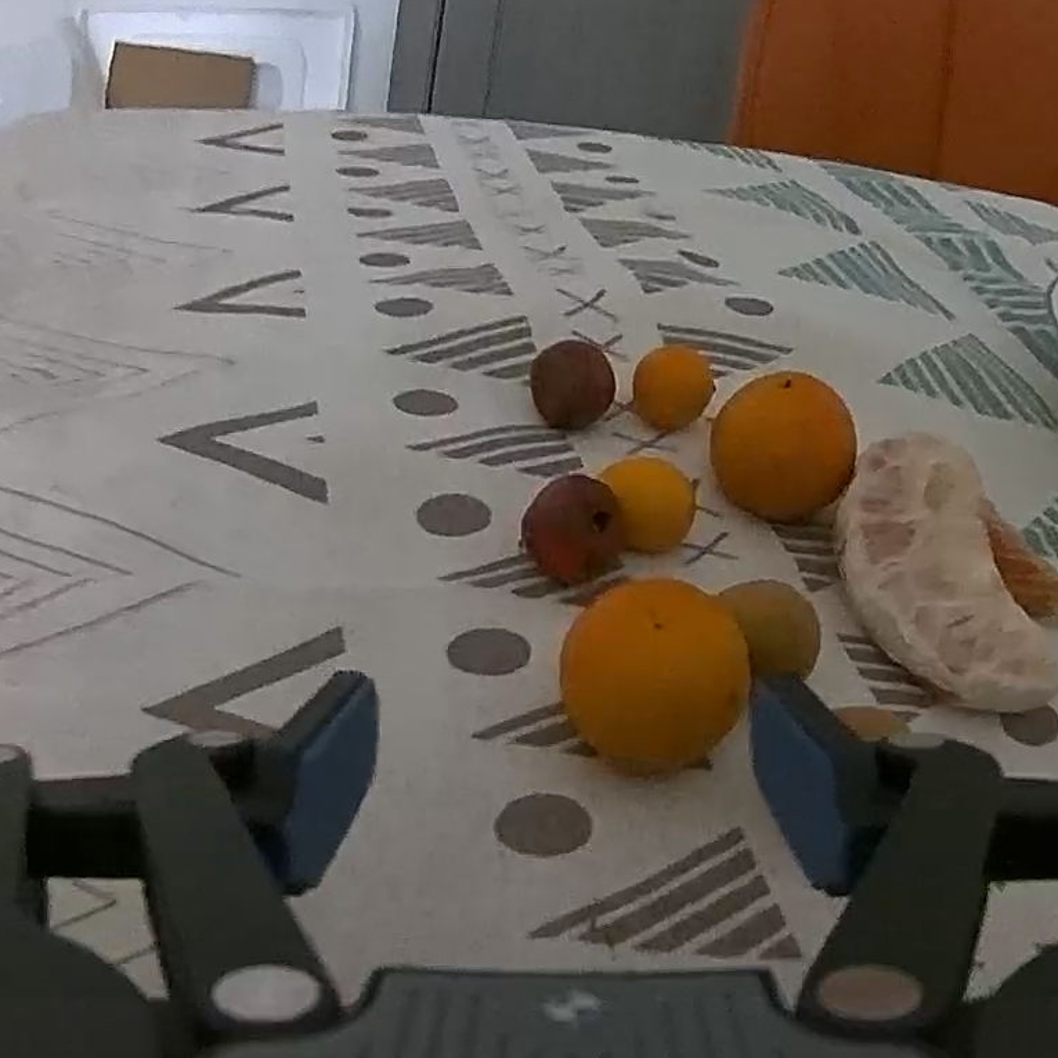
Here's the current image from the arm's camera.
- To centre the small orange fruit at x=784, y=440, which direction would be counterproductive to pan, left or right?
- left
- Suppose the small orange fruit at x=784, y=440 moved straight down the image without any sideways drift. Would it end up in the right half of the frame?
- yes
